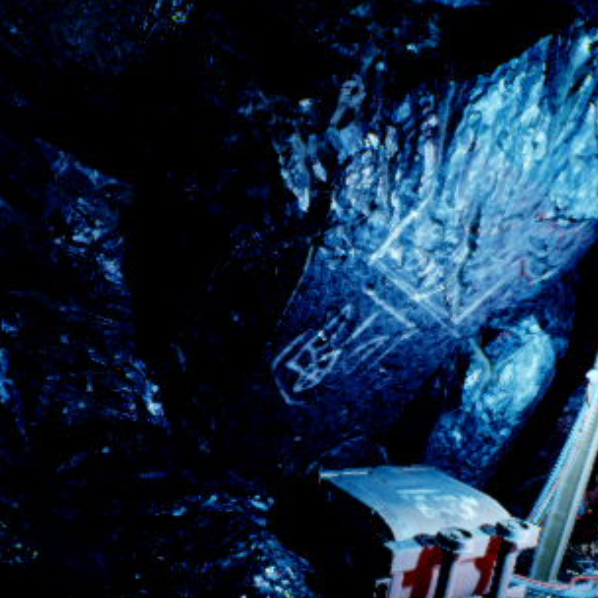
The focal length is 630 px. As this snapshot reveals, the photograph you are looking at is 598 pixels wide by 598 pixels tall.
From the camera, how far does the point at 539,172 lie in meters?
4.79

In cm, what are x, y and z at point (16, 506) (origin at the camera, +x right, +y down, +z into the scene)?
(-170, 127, 372)

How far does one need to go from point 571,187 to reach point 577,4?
1298mm

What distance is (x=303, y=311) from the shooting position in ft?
15.8

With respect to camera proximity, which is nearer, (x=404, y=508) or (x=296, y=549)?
(x=404, y=508)

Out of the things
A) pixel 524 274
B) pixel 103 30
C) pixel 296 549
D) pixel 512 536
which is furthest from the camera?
pixel 524 274

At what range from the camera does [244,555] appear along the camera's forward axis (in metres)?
4.01

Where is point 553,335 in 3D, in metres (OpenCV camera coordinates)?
(2.33, 0.36, 5.66)

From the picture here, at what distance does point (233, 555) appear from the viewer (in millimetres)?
3956

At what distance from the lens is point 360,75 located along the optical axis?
4130 millimetres

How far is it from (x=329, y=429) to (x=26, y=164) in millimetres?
3235

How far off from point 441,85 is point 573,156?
129cm

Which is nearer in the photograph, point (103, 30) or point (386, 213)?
point (103, 30)

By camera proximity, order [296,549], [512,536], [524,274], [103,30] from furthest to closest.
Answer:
[524,274]
[296,549]
[512,536]
[103,30]

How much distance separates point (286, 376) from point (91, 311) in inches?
62.8

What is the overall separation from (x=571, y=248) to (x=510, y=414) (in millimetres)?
1555

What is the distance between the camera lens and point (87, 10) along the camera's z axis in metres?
3.81

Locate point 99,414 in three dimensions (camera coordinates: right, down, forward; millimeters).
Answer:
(-1590, 952, 5020)

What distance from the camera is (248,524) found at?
4456 millimetres

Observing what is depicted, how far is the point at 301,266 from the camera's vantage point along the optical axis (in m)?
4.62

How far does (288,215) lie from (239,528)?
222 centimetres

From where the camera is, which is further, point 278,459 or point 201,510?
point 278,459

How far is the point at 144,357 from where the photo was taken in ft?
17.2
